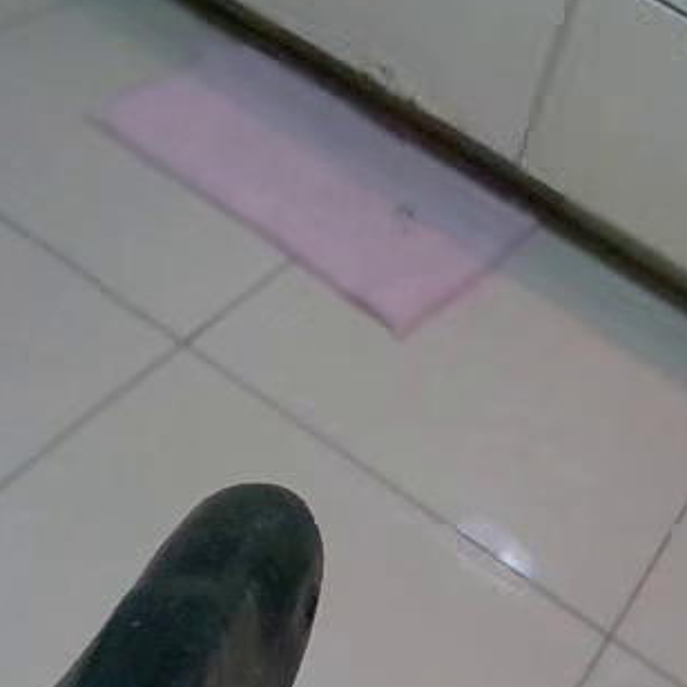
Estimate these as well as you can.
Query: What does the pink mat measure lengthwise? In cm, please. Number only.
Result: 42.4
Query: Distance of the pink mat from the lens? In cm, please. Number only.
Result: 98.2
